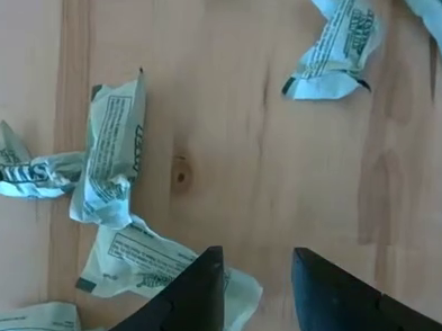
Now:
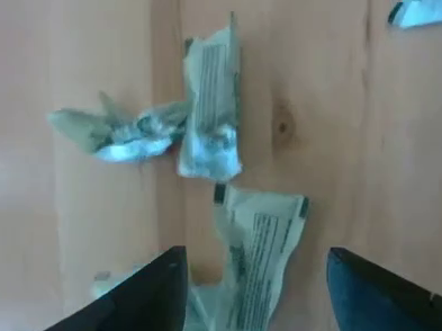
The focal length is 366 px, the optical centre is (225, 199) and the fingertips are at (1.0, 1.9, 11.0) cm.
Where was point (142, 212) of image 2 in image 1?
[31, 250]
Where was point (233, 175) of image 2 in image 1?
[125, 224]
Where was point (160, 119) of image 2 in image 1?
[53, 169]
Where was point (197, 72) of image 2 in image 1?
[99, 119]
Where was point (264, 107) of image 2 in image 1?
[165, 156]
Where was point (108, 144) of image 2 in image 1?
out of view
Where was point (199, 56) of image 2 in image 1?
[104, 104]
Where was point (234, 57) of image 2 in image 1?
[138, 109]
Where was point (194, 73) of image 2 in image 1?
[96, 120]
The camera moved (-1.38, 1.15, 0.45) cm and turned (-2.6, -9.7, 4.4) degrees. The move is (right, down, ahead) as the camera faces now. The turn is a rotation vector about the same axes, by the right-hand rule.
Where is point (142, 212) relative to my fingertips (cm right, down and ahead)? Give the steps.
Same point in image 1: (31, 250)
Lens distortion: small
Without the rotation = (31, 250) rotated by (2.6, 9.7, -4.4) degrees = (109, 242)
Shift in x = 109 - 142 = -33 px
Pixels from centre = 109 - 225 = -116 px
Depth = (focal length * move right - pixels from centre * move ahead) / shift = (366 * (-1.38) - (-116) * 0.45) / (-33) = (-505.08 - (-52.2)) / (-33) = -452.88 / (-33) = 13.7 cm
Right of the camera = (x - centre x) * depth / focal length = (142 - 225) * 13.7 / 366 = -3.1 cm
Down from the camera = (y - centre y) * depth / focal length = (212 - 199) * 13.7 / 366 = 0.5 cm
From the fingertips = (right, down, depth) - fingertips = (-3.1, 0.5, 13.7) - (1.0, 1.9, 11.0) = (-4.1, -1.4, 2.7) cm
Between the fingers? no
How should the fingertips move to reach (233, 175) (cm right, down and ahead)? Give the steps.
Same point in image 1: (125, 224)
Lens distortion: small
Without the rotation = (125, 224) rotated by (2.6, 9.7, -4.4) degrees = (191, 212)
Shift in x = 191 - 233 = -42 px
Pixels from centre = 191 - 225 = -34 px
Depth = (focal length * move right - pixels from centre * move ahead) / shift = (366 * (-1.38) - (-34) * 0.45) / (-42) = (-505.08 - (-15.3)) / (-42) = -489.78 / (-42) = 11.7 cm
Right of the camera = (x - centre x) * depth / focal length = (233 - 225) * 11.7 / 366 = 0.3 cm
Down from the camera = (y - centre y) * depth / focal length = (175 - 199) * 11.7 / 366 = -0.8 cm
From the fingertips = (right, down, depth) - fingertips = (0.3, -0.8, 11.7) - (1.0, 1.9, 11.0) = (-0.7, -2.7, 0.7) cm
Between the fingers? no
